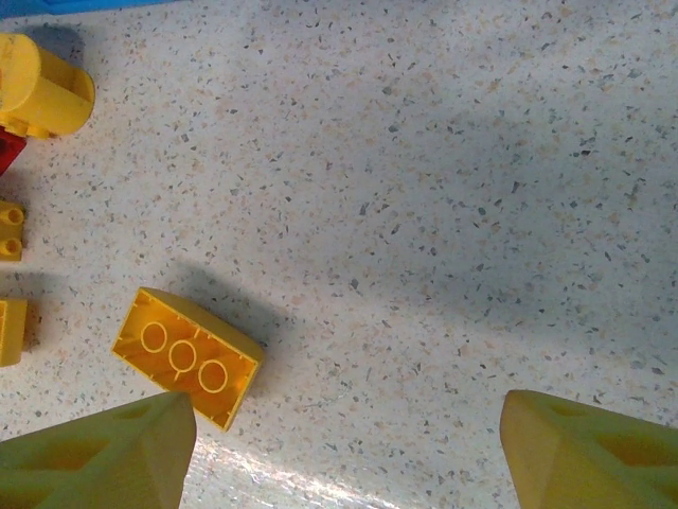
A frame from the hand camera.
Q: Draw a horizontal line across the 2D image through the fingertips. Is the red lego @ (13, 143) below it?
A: No.
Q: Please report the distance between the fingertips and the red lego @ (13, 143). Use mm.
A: Estimated at 246 mm.
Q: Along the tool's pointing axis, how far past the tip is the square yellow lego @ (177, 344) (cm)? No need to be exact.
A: Around 7 cm to go.
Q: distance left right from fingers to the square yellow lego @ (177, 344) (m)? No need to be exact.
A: It comes to 0.07 m to the left.
